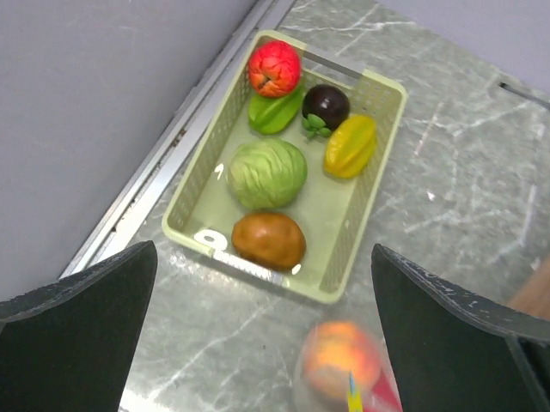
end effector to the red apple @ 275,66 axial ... 33.1cm
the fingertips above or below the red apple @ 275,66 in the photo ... below
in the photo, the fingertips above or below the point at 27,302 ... above
